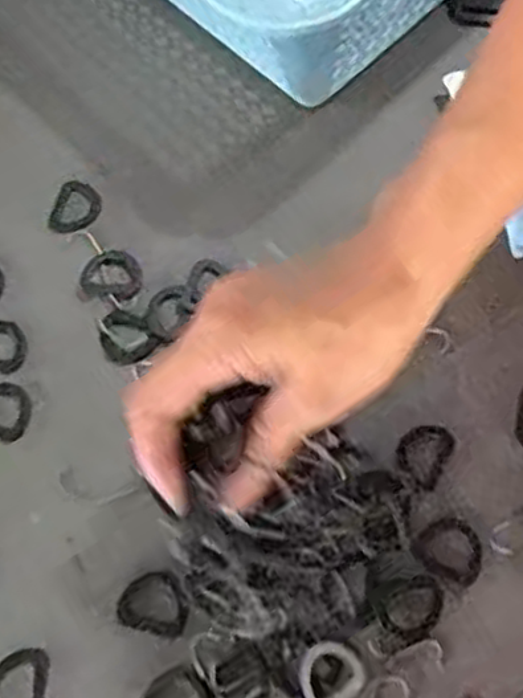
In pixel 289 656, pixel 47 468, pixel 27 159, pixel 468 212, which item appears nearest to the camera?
pixel 468 212

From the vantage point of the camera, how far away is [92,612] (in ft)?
1.34

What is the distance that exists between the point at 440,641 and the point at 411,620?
0.57 inches

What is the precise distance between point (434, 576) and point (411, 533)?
0.02 meters

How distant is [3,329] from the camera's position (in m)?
0.46

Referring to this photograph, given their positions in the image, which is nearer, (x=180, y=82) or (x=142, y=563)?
(x=142, y=563)

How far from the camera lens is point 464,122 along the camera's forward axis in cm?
29.4

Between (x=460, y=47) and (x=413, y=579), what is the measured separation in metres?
0.29

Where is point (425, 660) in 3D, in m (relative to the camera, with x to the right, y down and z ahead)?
(0.070, 0.126, 0.386)

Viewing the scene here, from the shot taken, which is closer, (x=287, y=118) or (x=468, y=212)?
(x=468, y=212)

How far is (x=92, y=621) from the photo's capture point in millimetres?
409

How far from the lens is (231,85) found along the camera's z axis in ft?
1.62

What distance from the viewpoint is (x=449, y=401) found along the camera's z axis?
0.42 m

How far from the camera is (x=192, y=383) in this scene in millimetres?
317

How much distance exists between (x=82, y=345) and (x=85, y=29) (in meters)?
0.20

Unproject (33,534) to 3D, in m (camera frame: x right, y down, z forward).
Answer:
(-0.097, 0.077, 0.424)

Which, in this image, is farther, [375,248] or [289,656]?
[289,656]

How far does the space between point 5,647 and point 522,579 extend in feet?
0.71

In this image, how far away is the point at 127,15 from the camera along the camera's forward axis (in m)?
0.52

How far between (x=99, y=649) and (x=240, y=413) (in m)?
0.14

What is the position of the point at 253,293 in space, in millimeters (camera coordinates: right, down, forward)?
(-3, -21, 317)

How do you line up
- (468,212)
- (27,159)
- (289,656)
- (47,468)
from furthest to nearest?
(27,159) > (47,468) > (289,656) > (468,212)

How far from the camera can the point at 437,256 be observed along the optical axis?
0.30 metres
